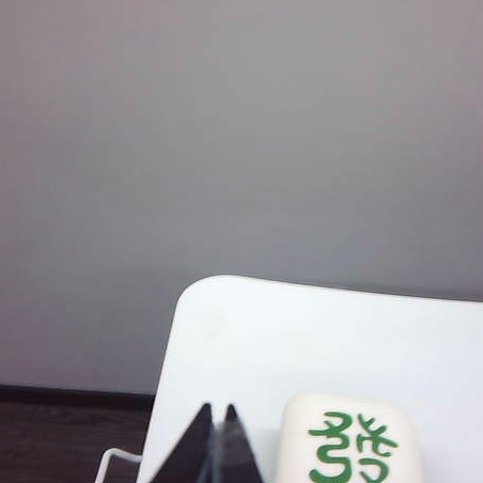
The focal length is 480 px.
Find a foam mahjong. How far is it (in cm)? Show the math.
Pixel: (351, 446)
Edge pixels: (280, 438), (416, 438)
Size in pixels = 416 - 280 = 136 px
Real size ≈ 8.2 cm
Distance = focal length * real size / size in pixels = 480 * 8.2 / 136 = 28.9 cm
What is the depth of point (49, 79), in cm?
70.2
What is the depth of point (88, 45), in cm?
67.8
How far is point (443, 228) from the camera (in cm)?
83.7
